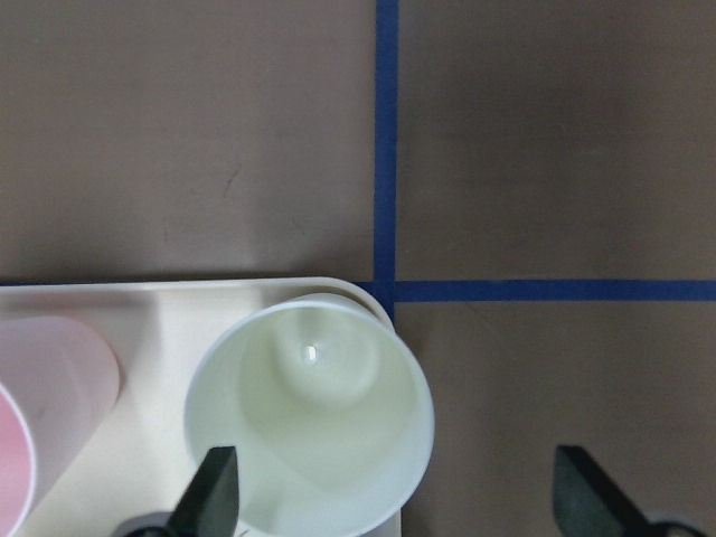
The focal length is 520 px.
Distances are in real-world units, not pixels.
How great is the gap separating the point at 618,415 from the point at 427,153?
0.155 meters

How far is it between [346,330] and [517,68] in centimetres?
14.1

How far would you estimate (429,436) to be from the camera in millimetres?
165

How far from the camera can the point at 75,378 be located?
0.195 m

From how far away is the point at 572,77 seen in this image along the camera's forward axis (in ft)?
0.760

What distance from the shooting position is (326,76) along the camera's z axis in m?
0.229

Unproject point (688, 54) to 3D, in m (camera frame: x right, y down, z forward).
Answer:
(0.147, -0.097, 0.231)

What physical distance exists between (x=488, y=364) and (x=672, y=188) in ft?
0.384

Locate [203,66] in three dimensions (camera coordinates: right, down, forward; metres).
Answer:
(-0.069, -0.090, 0.228)

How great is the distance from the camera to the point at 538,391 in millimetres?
248

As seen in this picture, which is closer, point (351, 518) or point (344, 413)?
point (351, 518)

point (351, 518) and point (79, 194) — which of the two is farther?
point (79, 194)

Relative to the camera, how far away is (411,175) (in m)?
0.235

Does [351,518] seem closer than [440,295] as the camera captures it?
Yes

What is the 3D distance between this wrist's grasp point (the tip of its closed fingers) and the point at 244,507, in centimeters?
5.6

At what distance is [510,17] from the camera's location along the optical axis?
0.228 meters

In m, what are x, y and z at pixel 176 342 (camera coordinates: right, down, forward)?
(-0.085, 0.033, 0.240)

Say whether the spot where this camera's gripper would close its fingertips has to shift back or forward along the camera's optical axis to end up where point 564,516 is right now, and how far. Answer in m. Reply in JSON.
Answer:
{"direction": "back", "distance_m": 0.021}

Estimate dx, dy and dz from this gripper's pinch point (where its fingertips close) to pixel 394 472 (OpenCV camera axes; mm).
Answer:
(-1, 13, 21)

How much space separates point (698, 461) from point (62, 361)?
0.290 metres

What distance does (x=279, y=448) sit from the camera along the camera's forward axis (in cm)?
21.1

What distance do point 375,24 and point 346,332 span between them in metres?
0.138

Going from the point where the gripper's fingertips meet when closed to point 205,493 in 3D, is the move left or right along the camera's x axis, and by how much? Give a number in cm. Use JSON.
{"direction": "left", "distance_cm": 4.8}

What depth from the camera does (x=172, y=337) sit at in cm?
24.0
